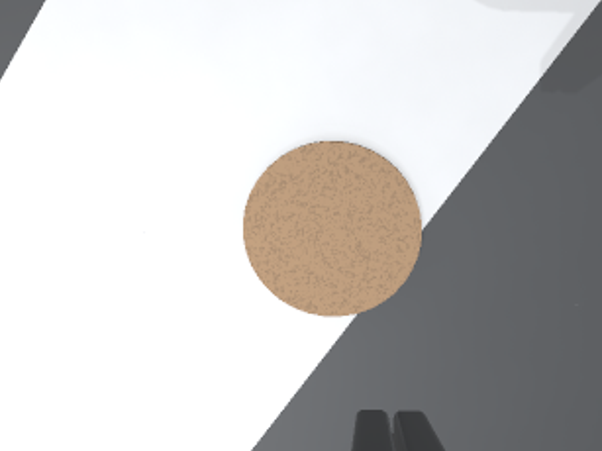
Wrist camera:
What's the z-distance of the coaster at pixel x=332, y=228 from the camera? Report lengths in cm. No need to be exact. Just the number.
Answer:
38
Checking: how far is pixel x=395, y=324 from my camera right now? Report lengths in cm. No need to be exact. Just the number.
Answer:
40
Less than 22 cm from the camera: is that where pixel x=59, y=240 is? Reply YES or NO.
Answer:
NO
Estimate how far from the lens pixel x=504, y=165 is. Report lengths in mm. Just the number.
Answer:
370
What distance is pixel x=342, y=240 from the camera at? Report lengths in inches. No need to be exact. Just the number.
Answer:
15
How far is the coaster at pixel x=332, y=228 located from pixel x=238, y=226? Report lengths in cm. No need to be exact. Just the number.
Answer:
5
